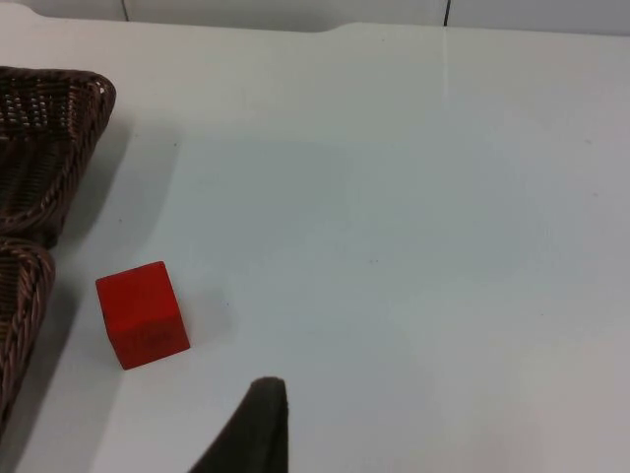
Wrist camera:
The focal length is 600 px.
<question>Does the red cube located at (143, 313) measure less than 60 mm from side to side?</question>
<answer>Yes</answer>
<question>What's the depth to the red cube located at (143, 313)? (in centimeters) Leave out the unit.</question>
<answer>39.8</answer>
